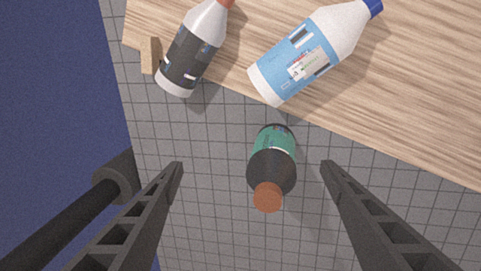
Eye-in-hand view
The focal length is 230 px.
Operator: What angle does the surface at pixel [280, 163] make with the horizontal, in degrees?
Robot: 60
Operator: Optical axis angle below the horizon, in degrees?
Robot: 65
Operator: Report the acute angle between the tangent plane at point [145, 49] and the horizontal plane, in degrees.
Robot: 0
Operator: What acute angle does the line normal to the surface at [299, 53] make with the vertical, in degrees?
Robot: 14
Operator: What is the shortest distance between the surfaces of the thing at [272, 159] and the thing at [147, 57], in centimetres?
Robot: 19
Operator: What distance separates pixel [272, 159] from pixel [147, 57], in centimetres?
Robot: 24
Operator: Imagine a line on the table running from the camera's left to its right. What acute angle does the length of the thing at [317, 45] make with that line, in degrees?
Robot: 40
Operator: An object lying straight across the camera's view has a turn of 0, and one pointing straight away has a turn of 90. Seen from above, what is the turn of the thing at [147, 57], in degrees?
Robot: 83
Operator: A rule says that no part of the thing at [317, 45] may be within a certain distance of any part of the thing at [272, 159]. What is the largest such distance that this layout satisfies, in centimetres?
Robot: 4
